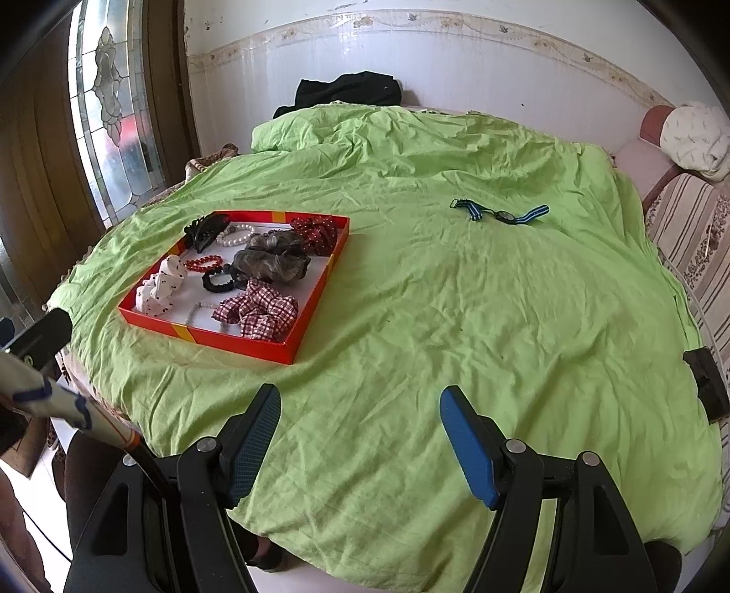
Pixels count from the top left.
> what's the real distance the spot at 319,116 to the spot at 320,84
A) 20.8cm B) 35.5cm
A
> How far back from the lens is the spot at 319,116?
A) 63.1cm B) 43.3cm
A
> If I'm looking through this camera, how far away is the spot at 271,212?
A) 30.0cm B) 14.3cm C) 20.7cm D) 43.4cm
D
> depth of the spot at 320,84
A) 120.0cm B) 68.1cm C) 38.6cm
B
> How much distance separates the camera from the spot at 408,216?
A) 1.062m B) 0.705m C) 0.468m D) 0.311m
C
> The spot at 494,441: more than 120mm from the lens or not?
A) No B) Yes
A
